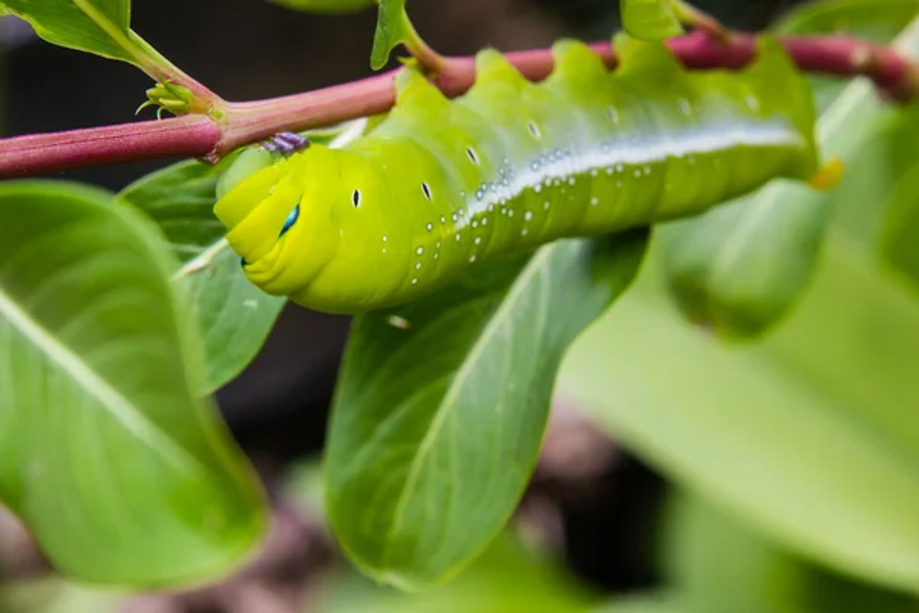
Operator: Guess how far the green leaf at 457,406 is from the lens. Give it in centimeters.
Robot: 17.8 centimeters
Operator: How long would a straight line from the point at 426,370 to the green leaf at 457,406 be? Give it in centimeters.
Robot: 0.6 centimeters
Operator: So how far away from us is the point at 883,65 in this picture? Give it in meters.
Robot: 0.202 meters
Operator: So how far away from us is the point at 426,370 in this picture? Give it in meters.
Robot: 0.176 meters
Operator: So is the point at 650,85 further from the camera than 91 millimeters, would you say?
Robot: Yes
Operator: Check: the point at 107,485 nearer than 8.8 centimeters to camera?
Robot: No
